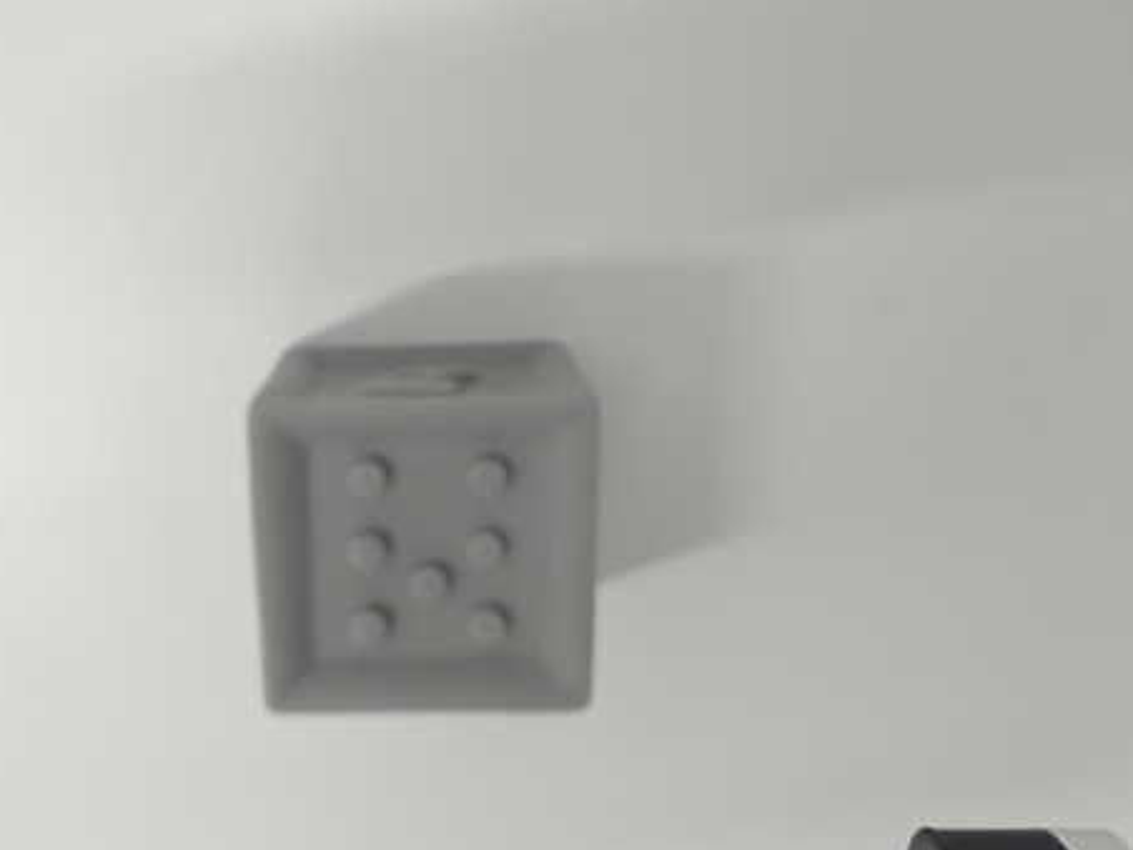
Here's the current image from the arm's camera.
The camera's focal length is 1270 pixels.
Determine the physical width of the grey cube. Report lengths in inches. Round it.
The grey cube is roughly 2 inches across.
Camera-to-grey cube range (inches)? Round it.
From where the picture was taken, the grey cube is about 8 inches away.
